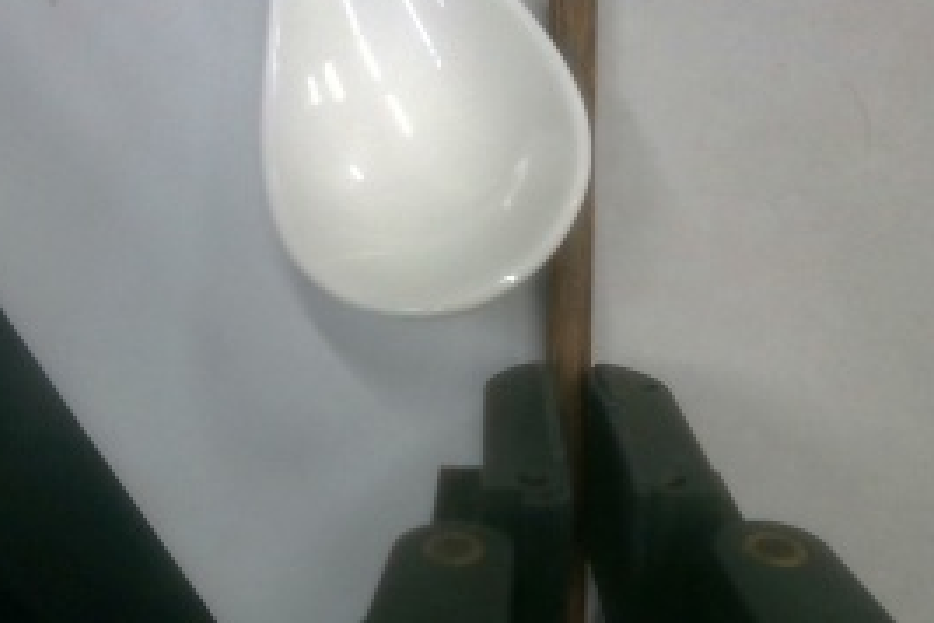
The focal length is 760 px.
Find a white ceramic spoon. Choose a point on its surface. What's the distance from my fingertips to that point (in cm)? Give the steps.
Where the fingertips would meet: at (559, 416), depth ~ 11.2 cm
White ceramic spoon: at (425, 124), depth ~ 10.3 cm
Ahead = object depth - fingertip depth = 10.3 - 11.2 = -0.9 cm
Right of the fingertips ~ -1.9 cm
Down from the fingertips ~ -4.0 cm
Total distance = sqrt(ahead**2 + right**2 + down**2) = sqrt((-0.9)**2 + (-1.9)**2 + (-4.0)**2) = 4.5 cm
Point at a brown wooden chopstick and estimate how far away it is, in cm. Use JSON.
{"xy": [571, 309], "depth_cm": 10.7}
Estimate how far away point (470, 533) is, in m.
0.069
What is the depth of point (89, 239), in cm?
11.8
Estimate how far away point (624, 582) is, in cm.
7.4
